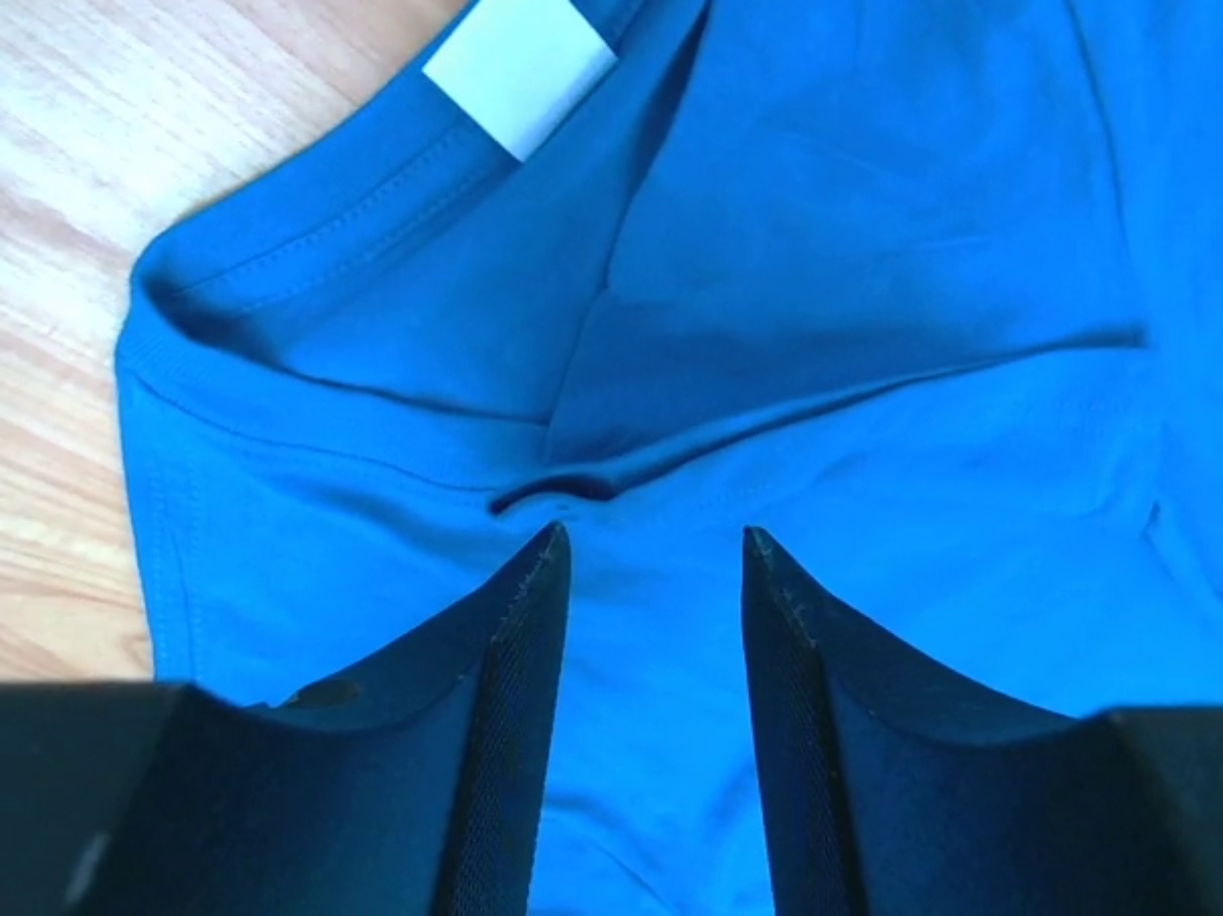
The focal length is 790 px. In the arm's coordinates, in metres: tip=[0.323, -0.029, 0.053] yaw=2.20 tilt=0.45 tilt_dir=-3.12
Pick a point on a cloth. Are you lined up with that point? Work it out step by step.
Cloth: pixel (895, 269)
Going straight down, the gripper lands at: (609, 446)
Error right in the image ≈ 0.066 m
Error up in the image ≈ 0.037 m
Image right, in the arm's axes = (cos(yaw), sin(yaw)) = (cos(2.20), sin(2.20)) = (-0.589, 0.808)
Image up, in the arm's axes = (-sin(yaw), cos(yaw)) = (-0.808, -0.589)
Move = error right × image right + error up × image up = 0.066 × (-0.589, 0.808) + 0.037 × (-0.808, -0.589) = (-0.069, 0.032) m
Goal = tip + move = (0.323, -0.029) + (-0.069, 0.032) = (0.254, 0.003) m
Distance to move = √((-0.069)² + 0.032²) = 0.076 m
Lined up (within 0.02 m)? 0.076 ≥ 0.02, so no
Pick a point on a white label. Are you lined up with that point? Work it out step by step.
White label: pixel (521, 57)
Going straight down, the gripper lands at: (609, 446)
Error right in the image ≈ -0.015 m
Error up in the image ≈ 0.081 m
Image right, in the arm's axes = (cos(yaw), sin(yaw)) = (cos(2.20), sin(2.20)) = (-0.589, 0.808)
Image up, in the arm's axes = (-sin(yaw), cos(yaw)) = (-0.808, -0.589)
Move = error right × image right + error up × image up = -0.015 × (-0.589, 0.808) + 0.081 × (-0.808, -0.589) = (-0.057, -0.060) m
Goal = tip + move = (0.323, -0.029) + (-0.057, -0.060) = (0.266, -0.089) m
Distance to move = √((-0.057)² + (-0.060)²) = 0.083 m
Lined up (within 0.02 m)? 0.083 ≥ 0.02, so no
